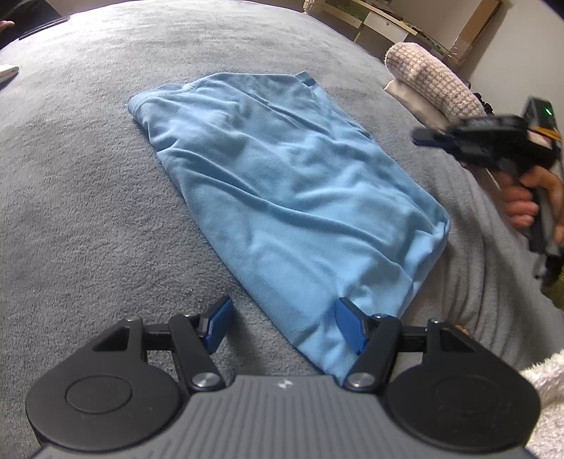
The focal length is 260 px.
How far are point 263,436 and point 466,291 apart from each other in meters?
0.307

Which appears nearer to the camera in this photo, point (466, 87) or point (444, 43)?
point (466, 87)

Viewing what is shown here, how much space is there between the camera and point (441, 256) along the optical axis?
248mm

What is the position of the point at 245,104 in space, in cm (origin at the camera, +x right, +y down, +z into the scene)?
(-3.5, -13.0, 23.0)

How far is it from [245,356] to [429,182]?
1.041ft

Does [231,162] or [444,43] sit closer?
[231,162]

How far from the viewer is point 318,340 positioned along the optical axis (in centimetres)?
15.1

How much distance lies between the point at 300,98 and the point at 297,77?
0.201ft

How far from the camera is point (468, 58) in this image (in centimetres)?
101.9

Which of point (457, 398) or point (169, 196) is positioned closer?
point (457, 398)

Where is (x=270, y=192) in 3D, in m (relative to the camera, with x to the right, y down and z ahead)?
(-0.009, -0.035, 0.194)

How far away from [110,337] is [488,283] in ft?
1.296

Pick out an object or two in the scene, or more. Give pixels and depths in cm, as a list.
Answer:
- light-blue T-shirt (289, 190): 19.9 cm
- grey bed blanket (88, 176): 15.5 cm

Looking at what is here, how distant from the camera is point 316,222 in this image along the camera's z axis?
0.624 ft

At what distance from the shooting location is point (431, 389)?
5.0cm

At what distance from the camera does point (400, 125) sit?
0.377 meters

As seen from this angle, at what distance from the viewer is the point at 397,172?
26.3cm

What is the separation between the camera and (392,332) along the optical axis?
0.084 metres
